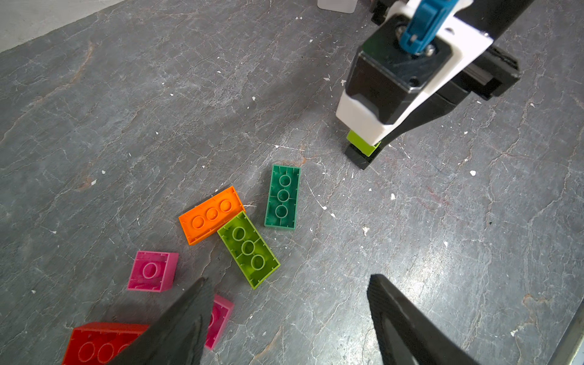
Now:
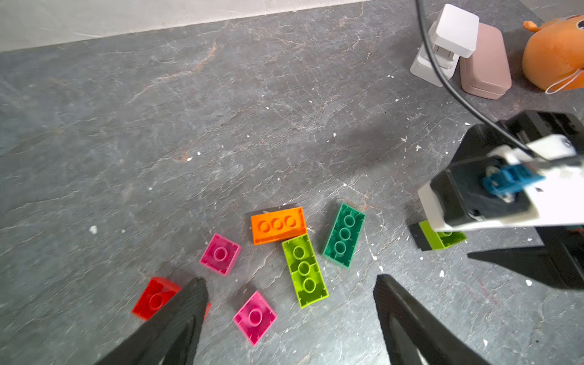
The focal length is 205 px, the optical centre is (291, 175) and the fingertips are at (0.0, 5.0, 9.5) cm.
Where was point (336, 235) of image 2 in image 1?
[275, 200]
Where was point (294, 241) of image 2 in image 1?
[231, 223]
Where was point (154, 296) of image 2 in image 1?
[83, 347]
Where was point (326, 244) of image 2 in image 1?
[266, 214]
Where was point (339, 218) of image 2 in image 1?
[274, 181]
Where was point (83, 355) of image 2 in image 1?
out of view
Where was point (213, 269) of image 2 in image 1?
[146, 290]
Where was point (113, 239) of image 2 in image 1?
[24, 305]
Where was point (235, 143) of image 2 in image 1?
[144, 145]
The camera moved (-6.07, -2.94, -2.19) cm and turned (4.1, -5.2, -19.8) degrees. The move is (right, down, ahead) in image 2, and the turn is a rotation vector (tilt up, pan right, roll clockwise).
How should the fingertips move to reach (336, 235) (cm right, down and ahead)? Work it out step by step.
Match in image 1: (275, 200)
Lens distortion: small
With the camera's turn undone = (275, 200) rotated by (-4.1, 5.2, 19.8) degrees = (283, 211)
Parallax in x = 283 − 336 = -53 px
Pixels from centre = 283 − 291 = -8 px
Depth = (focal length × move right − pixels from centre × move ahead) / parallax = (205 × (-6.07) − (-8) × (-2.19)) / (-53) = (-1244.35 − 17.52) / (-53) = -1261.87 / (-53) = 23.8 cm
Right of the camera ≈ 5.2 cm
Down from the camera ≈ 6.6 cm
From the fingertips = (right, down, depth) − fingertips = (5.2, 6.6, 23.8) − (0.0, 5.0, 9.5) = (5.2, 1.6, 14.3) cm
Is that point where the fingertips would close? no
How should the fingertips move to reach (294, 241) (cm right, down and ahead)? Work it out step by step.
Match in image 1: (231, 223)
Lens distortion: small
With the camera's turn undone = (231, 223) rotated by (-4.1, 5.2, 19.8) degrees = (235, 217)
Parallax in x = 235 − 294 = -59 px
Pixels from centre = 235 − 291 = -56 px
Depth = (focal length × move right − pixels from centre × move ahead) / parallax = (205 × (-6.07) − (-56) × (-2.19)) / (-59) = (-1244.35 − 122.64) / (-59) = -1366.99 / (-59) = 23.2 cm
Right of the camera ≈ 0.3 cm
Down from the camera ≈ 7.0 cm
From the fingertips = (right, down, depth) − fingertips = (0.3, 7.0, 23.2) − (0.0, 5.0, 9.5) = (0.3, 2.0, 13.7) cm
Is that point where the fingertips would close? no
